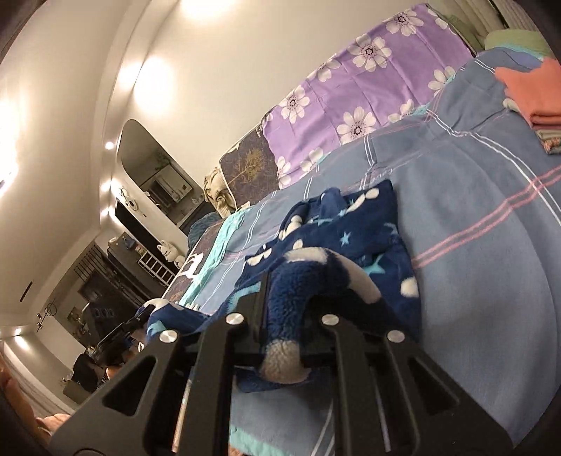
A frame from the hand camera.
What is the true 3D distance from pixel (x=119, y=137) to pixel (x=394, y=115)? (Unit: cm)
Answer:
333.1
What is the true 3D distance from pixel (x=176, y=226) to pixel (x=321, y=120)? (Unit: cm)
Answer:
285.6
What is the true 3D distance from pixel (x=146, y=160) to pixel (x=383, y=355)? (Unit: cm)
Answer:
459.8
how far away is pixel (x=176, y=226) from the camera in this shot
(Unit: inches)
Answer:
124.8
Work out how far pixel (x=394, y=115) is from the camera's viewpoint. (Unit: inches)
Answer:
34.2
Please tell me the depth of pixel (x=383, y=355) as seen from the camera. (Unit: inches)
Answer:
2.4
